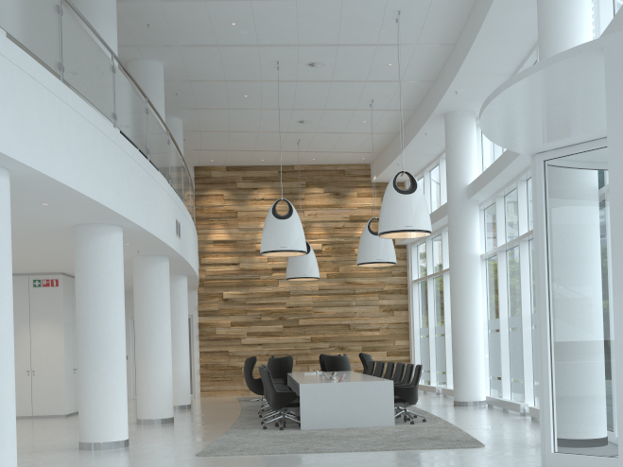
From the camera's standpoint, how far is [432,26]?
1470cm

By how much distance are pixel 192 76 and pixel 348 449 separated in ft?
30.6

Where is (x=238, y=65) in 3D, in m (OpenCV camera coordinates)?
(-1.36, -3.14, 16.51)

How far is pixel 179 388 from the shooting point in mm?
19022

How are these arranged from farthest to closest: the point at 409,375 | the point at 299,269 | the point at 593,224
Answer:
1. the point at 299,269
2. the point at 409,375
3. the point at 593,224

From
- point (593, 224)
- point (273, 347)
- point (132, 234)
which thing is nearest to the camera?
point (593, 224)

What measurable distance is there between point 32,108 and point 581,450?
6182 mm

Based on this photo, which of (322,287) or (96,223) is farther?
(322,287)

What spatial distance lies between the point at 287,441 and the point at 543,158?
545 centimetres

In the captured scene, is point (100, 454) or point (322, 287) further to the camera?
point (322, 287)

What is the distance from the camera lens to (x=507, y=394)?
1620cm

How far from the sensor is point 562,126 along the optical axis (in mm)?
7239

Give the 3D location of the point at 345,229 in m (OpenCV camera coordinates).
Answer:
(1.01, -0.12, 24.85)

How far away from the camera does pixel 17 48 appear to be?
8213 millimetres

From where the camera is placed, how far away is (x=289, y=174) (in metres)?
25.0

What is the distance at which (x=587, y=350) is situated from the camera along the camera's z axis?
763 cm

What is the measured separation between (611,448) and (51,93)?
6.54 meters

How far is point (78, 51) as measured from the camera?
32.9 feet

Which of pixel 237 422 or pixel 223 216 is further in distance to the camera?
pixel 223 216

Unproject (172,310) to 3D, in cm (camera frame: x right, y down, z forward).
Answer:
(-316, 176, 1924)

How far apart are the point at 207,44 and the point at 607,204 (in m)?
9.49

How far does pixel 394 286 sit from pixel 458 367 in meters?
7.70

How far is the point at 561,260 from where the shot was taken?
795 cm
